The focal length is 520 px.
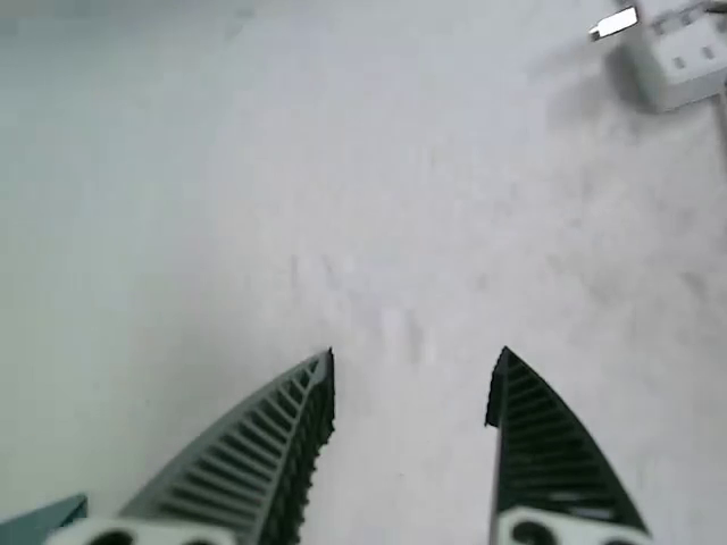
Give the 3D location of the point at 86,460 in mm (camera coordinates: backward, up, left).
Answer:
(-248, -93, 127)

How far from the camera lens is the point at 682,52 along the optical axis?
0.216 metres

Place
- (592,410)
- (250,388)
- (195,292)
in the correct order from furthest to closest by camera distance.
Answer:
1. (195,292)
2. (250,388)
3. (592,410)

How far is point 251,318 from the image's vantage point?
244mm

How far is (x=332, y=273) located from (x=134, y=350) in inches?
4.23

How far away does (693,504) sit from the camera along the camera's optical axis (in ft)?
0.586

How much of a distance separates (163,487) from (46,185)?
27.2cm

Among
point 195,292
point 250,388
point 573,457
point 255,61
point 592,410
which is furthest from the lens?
point 255,61

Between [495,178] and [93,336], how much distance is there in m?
0.213

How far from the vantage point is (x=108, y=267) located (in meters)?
0.274

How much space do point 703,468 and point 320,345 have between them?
150mm

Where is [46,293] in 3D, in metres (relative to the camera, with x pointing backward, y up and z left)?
(-0.281, -0.015, 0.166)

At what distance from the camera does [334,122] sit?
258 mm

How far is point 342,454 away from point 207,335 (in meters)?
0.086

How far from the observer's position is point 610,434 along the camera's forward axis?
19.1 centimetres

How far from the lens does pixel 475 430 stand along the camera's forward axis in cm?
20.4

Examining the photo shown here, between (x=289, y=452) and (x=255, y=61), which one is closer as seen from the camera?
(x=289, y=452)

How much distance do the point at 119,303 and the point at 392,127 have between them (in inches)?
6.46

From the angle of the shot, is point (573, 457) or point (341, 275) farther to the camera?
point (341, 275)

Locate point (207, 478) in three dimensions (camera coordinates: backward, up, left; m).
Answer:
(-0.084, -0.034, 0.024)

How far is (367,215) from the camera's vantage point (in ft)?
0.792

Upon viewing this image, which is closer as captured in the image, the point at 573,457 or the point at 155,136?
the point at 573,457

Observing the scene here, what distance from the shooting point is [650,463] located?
185 mm
